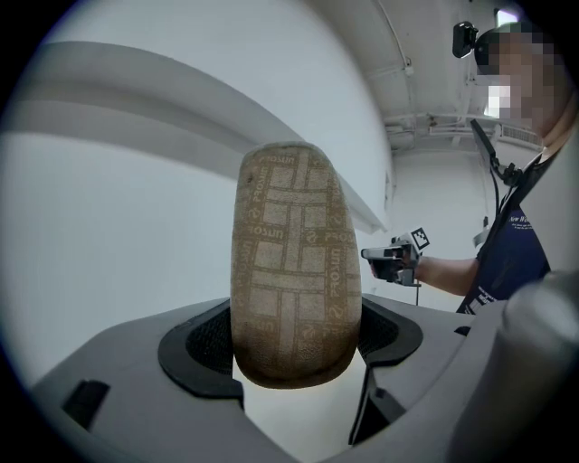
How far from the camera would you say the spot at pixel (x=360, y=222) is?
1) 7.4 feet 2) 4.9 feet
2
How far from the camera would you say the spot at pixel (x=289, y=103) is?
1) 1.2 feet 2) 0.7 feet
1
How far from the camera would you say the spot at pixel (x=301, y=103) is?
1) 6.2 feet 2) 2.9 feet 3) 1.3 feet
3
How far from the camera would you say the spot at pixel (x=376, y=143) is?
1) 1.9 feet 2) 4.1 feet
2
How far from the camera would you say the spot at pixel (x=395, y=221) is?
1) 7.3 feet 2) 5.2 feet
1
